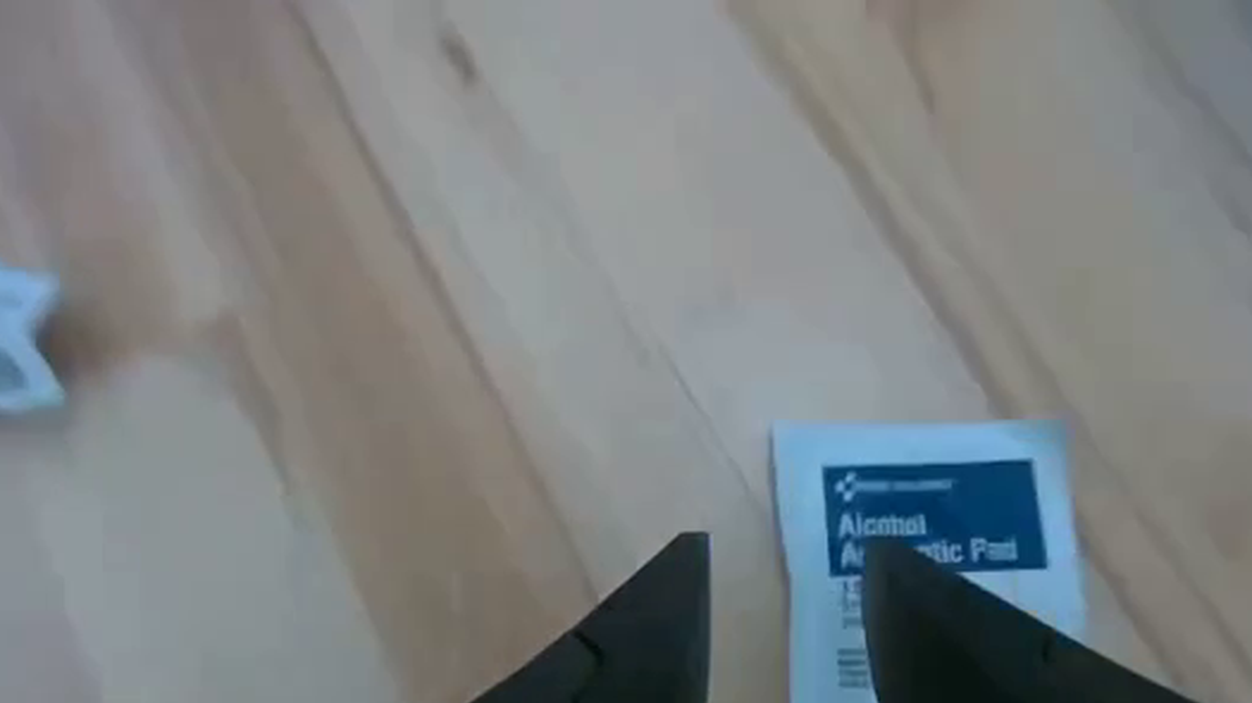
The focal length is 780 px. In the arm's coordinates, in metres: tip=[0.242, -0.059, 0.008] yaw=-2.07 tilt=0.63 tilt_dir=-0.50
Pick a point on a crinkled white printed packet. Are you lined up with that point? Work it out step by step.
Crinkled white printed packet: at (955, 487)
Spot straight below the gripper: (776, 575)
Offset right in the image ≈ 0.031 m
Offset up in the image ≈ 0.016 m
Image right, in the arm's axes = (cos(yaw), sin(yaw)) = (cos(-2.07), sin(-2.07)) = (-0.479, -0.878)
Image up, in the arm's axes = (-sin(yaw), cos(yaw)) = (0.878, -0.479)
Move = offset right · image right + offset up · image up = 0.031 · (-0.479, -0.878) + 0.016 · (0.878, -0.479) = (-0.001, -0.035) m
Target = tip + move = (0.242, -0.059) + (-0.001, -0.035) = (0.241, -0.094) m
Distance to move = √((-0.001)² + (-0.035)²) = 0.035 m
Lined up (within 0.02 m)? 0.035 ≥ 0.02, so no
